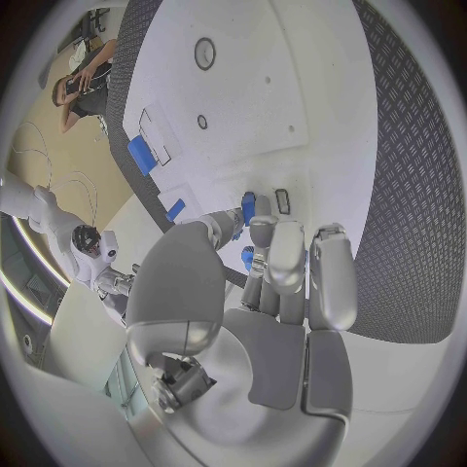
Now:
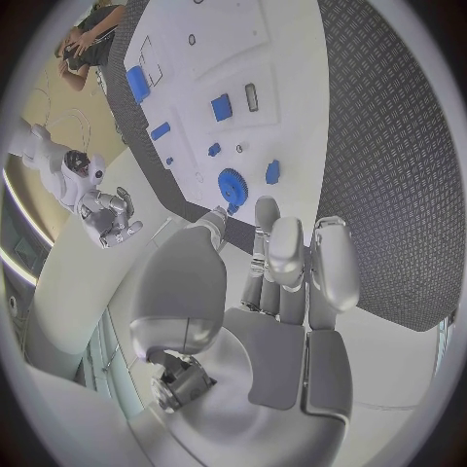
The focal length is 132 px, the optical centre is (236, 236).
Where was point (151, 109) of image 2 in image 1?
[161, 181]
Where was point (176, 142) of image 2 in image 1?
[193, 218]
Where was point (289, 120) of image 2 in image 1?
[322, 223]
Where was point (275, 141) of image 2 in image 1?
[306, 238]
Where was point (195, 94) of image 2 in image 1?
[211, 180]
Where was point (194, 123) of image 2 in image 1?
[212, 205]
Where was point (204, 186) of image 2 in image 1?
[226, 254]
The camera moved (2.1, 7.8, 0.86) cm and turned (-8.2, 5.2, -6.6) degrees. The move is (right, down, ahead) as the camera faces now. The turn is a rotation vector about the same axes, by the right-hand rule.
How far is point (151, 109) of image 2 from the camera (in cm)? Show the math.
Same point in image 1: (161, 181)
Lens distortion: too large to triangulate
Depth ≈ 20.9 cm
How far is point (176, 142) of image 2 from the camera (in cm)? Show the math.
Same point in image 1: (193, 218)
Lens distortion: too large to triangulate
Depth ≈ 22.5 cm
